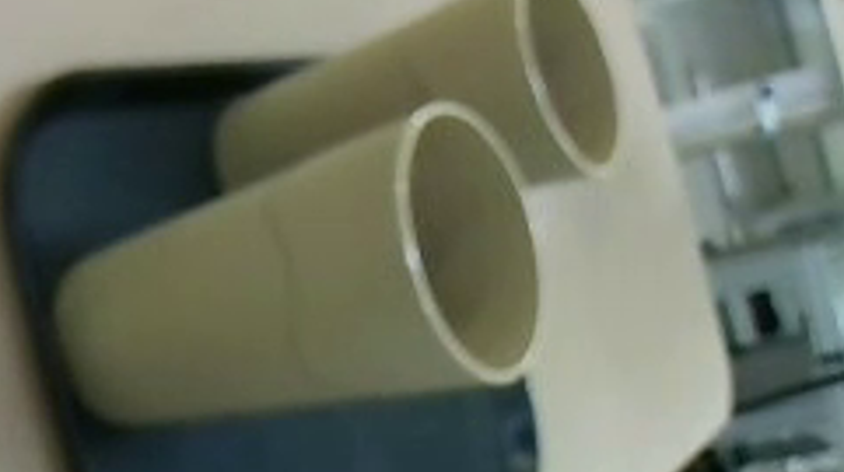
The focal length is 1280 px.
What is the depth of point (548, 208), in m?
0.805
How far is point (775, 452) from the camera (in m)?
2.415
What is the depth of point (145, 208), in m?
0.500
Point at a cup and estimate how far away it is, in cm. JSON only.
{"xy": [372, 274], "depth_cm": 35.3}
